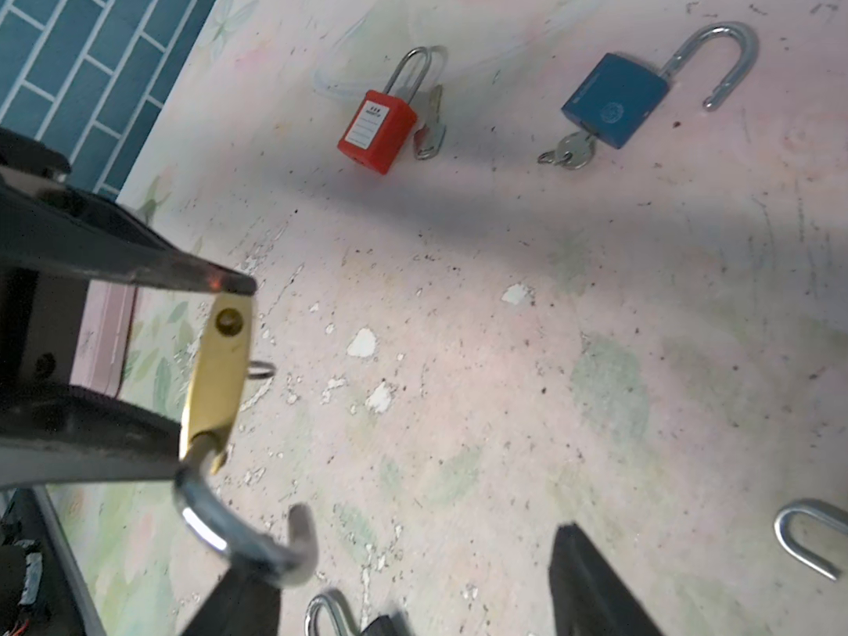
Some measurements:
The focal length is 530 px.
Input: Would the tool's pointing direction hit within 0.05 m of the blue padlock near (622, 89)? Yes or no?
Output: No.
Input: To reach the red padlock near (382, 125), how far do I go left or right, up or down, forward or back? A rough figure will do.
Output: Left by 0.01 m, then up by 0.00 m, then forward by 0.29 m.
Input: How deep is the blue padlock near (622, 89) relative to the fingertips, in the gripper's pointing direction? A rough figure will do.
Output: Approx. 0.20 m.
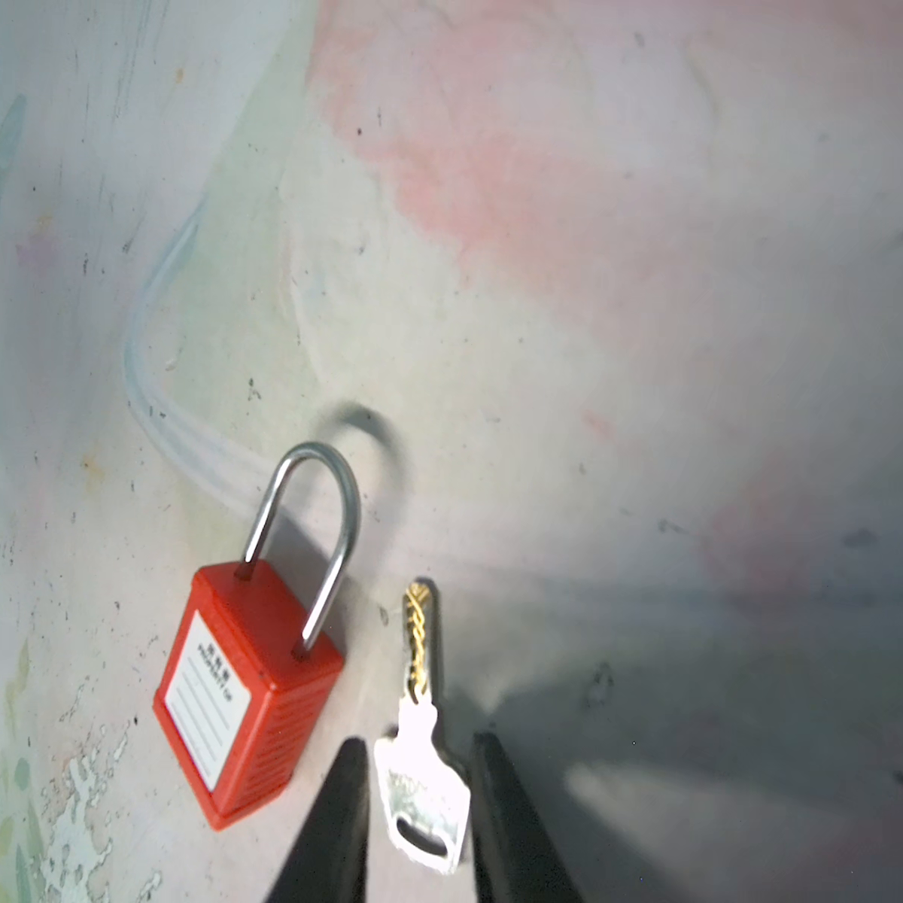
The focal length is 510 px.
Input: To reach the red padlock near (252, 669), how far do I go left or right, up or down, forward or back? A rough figure will do.
Output: Left by 0.03 m, then up by 0.00 m, then forward by 0.02 m.
